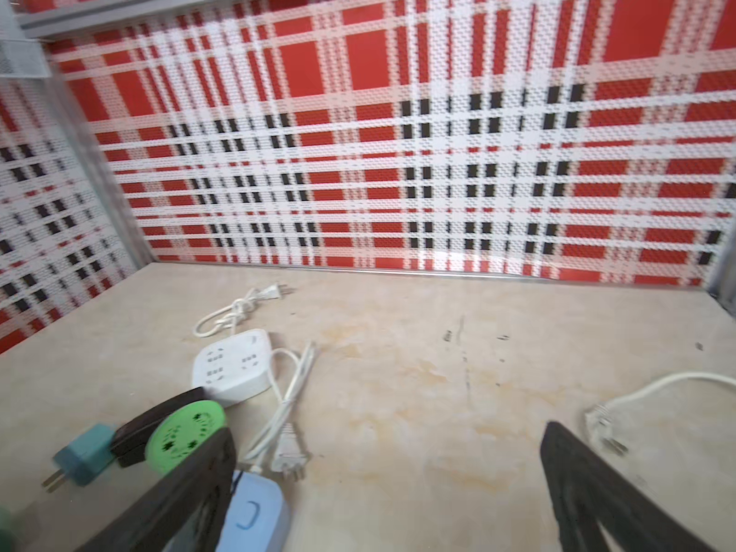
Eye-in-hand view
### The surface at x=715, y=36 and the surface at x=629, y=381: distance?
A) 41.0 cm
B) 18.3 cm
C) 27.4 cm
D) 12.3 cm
A

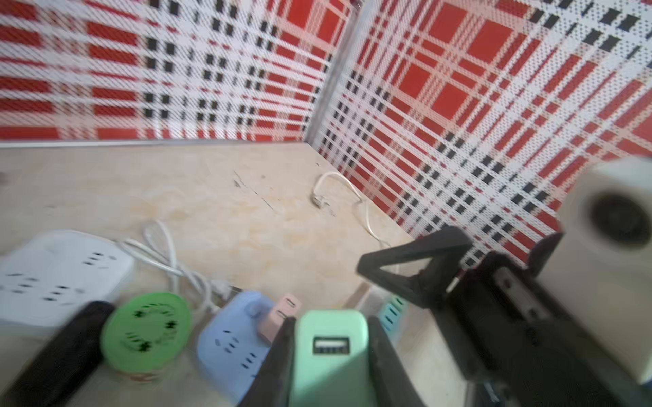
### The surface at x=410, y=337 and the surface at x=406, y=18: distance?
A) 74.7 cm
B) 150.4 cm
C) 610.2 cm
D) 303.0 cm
A

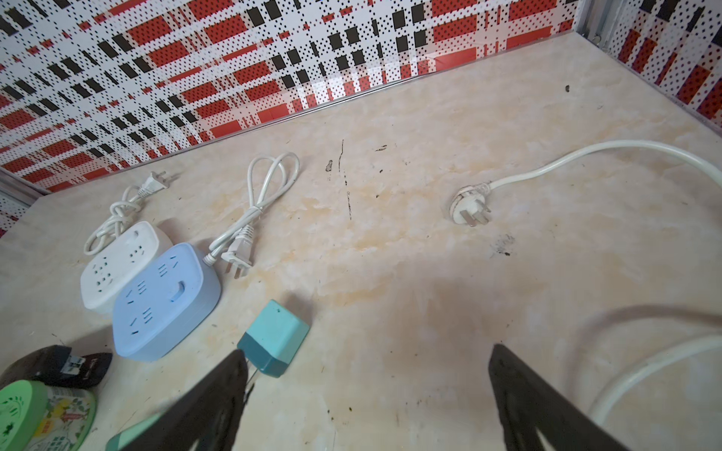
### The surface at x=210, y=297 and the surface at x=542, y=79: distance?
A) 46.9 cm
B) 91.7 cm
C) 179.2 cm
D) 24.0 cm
A

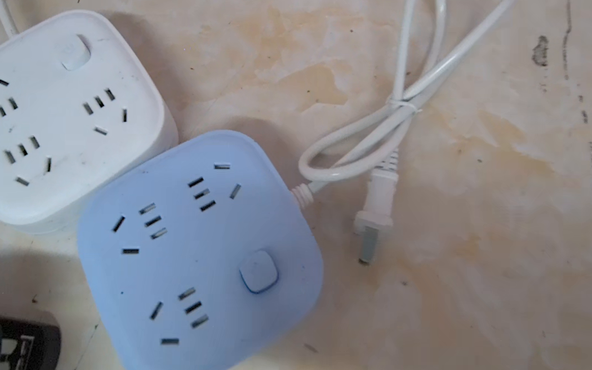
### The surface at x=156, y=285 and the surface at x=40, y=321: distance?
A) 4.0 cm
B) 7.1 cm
B

